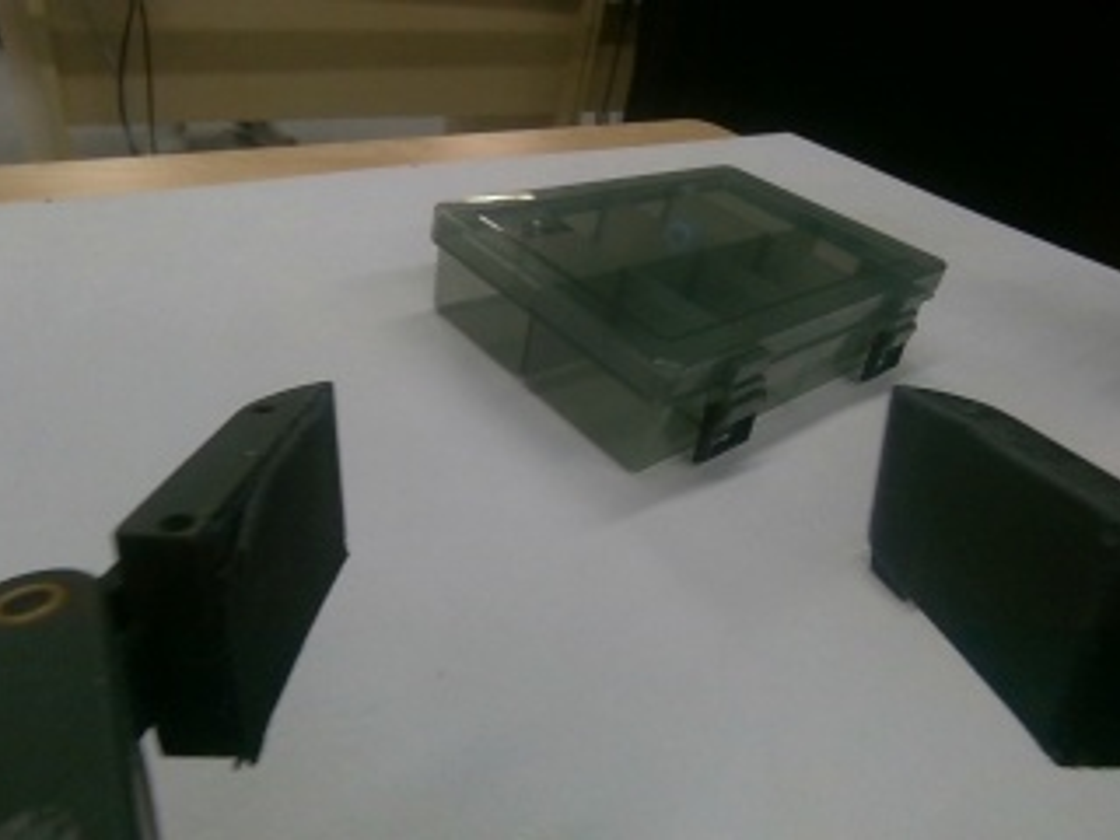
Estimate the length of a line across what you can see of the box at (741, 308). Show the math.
True span ≈ 20.7 cm
Edges: (476, 344), (938, 282)
Span in the image = √((938 − 476)² + (344 − 282)²) = 466 px
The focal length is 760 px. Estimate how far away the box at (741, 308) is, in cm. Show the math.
Distance from the camera = focal length × true span / span in the image = 760 × 20.7 / 466 = 33.8 cm
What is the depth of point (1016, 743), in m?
0.203
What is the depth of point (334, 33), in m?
1.489
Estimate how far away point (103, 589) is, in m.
0.066
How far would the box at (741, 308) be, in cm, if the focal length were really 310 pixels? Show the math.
Distance from the camera = focal length × true span / span in the image = 310 × 20.7 / 466 = 13.8 cm
